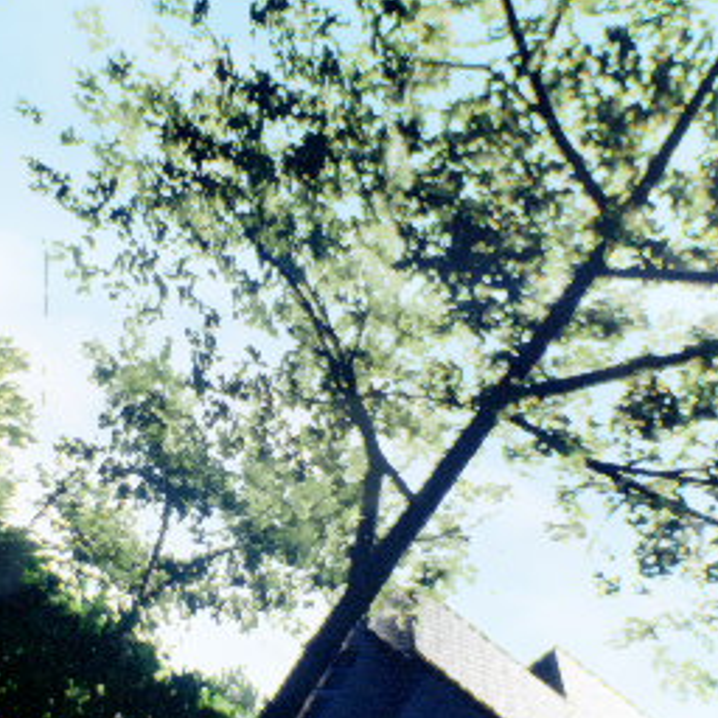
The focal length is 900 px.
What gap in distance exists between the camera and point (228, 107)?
1397cm

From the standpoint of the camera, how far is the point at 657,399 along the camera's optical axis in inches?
488

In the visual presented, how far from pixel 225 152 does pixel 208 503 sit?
39484mm

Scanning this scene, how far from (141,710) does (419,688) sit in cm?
1241

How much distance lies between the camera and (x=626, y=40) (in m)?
9.94

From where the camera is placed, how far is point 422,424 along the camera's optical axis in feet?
58.0

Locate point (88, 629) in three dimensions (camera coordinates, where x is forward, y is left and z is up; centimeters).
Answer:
(1015, 326, -329)

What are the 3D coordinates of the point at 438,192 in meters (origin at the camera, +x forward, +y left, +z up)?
(11.70, -0.87, 1.94)

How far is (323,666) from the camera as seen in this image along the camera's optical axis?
40.4 feet

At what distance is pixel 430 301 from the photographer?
14.8 metres

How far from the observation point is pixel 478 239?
1407 cm

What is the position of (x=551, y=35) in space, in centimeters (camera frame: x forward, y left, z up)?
(1120, -201, 350)

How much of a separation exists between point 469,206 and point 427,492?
3.85 m

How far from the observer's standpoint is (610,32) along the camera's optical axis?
10.8 meters

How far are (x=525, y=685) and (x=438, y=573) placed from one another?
11.3m

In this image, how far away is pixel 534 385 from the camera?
1307 cm
